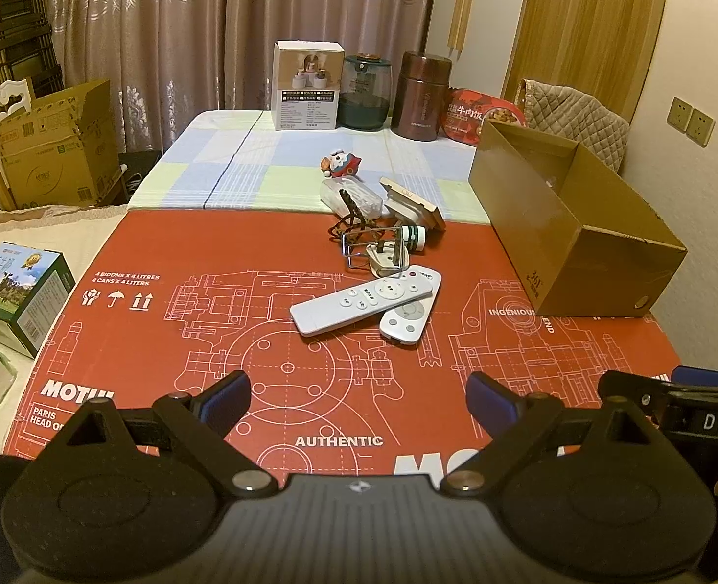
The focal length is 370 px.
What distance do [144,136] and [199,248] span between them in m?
1.596

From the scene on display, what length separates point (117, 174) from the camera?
114.8 cm

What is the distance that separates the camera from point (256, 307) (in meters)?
0.367

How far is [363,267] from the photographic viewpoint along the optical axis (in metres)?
0.436

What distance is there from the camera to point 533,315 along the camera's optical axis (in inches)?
16.01

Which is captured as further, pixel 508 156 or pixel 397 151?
pixel 397 151

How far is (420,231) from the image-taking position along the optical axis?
0.453 metres

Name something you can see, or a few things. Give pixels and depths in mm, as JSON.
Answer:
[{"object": "white product carton", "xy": [309, 86], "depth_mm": 661}, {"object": "dark green jar", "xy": [367, 93], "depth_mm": 703}, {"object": "long white remote", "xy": [364, 302], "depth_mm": 361}, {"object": "red printed mat", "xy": [173, 319], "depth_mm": 340}, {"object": "small red-and-white figurine", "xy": [342, 164], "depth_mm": 550}, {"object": "brown flask", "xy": [422, 96], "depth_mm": 696}]

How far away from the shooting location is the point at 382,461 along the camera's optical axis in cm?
26.7

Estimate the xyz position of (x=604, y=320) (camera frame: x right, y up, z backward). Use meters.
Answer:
(0.332, -0.039, -0.415)

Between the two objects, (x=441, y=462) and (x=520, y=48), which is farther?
(x=520, y=48)

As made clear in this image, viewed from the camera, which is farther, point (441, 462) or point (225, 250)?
point (225, 250)

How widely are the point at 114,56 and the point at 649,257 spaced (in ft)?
6.631

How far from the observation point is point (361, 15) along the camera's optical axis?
1239 millimetres

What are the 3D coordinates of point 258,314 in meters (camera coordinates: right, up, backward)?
(-0.102, -0.023, -0.362)

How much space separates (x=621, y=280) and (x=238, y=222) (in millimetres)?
507

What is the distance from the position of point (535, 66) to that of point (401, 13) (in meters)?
0.897

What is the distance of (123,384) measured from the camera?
0.276 metres
